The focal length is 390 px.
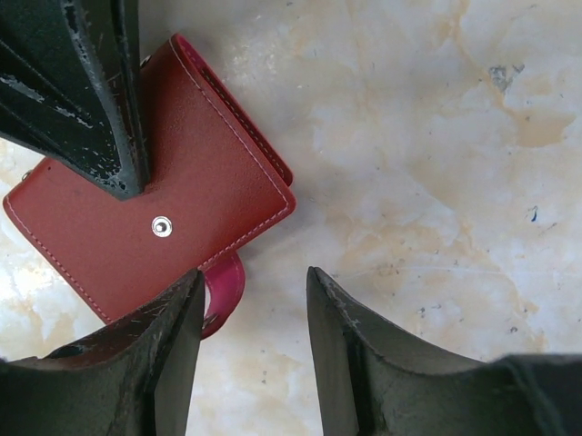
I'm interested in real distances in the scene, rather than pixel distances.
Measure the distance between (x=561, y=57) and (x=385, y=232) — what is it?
0.293 ft

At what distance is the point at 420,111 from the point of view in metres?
0.156

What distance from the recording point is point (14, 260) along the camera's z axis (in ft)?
0.602

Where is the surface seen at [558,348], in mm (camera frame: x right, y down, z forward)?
(121, 59, 184)

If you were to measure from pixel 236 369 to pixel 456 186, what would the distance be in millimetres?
134

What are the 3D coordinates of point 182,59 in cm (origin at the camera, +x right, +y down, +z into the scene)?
(-3.8, -5.6, 13.6)

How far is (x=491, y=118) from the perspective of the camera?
155mm

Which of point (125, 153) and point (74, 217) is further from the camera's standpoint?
point (74, 217)

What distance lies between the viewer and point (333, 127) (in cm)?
15.9

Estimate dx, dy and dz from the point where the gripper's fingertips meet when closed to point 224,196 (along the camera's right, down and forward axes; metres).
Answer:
(-0.012, -0.030, 0.001)

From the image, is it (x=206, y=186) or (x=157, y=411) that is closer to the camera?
(x=157, y=411)

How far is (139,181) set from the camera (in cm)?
13.9

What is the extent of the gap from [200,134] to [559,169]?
14.0 cm

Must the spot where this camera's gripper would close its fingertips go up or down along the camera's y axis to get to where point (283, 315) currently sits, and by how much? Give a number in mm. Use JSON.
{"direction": "down", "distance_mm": 25}

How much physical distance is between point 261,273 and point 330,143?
66mm

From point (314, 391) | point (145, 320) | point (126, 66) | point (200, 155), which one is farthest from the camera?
point (314, 391)

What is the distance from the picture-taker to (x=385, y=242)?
172 millimetres

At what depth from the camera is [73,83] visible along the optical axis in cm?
10.6

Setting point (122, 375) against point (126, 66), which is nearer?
point (122, 375)

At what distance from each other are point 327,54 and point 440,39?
1.62 inches

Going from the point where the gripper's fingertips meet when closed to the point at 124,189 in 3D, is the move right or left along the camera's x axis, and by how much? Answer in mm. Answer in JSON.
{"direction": "left", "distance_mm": 48}

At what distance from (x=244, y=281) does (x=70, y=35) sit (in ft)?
0.386

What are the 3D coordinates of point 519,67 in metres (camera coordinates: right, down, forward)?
(0.084, -0.055, 0.149)

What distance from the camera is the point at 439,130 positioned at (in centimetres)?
15.7

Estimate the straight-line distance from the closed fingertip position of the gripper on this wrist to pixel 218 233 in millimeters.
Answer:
22

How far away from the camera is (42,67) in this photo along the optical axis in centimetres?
10.3

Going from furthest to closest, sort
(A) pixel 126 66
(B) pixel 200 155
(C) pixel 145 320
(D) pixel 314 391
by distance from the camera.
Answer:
(D) pixel 314 391, (B) pixel 200 155, (A) pixel 126 66, (C) pixel 145 320
